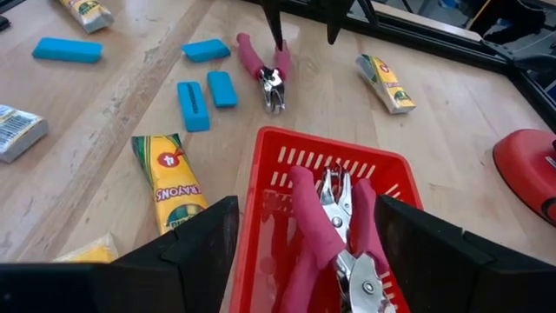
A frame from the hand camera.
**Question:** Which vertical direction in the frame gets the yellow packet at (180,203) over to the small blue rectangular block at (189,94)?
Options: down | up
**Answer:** up

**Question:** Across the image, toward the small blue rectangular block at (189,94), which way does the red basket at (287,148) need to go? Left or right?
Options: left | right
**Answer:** left

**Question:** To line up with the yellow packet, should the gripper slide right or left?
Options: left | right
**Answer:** left

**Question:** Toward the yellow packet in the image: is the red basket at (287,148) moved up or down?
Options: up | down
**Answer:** down

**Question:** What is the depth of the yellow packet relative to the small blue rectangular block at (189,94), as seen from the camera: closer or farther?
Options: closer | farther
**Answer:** closer

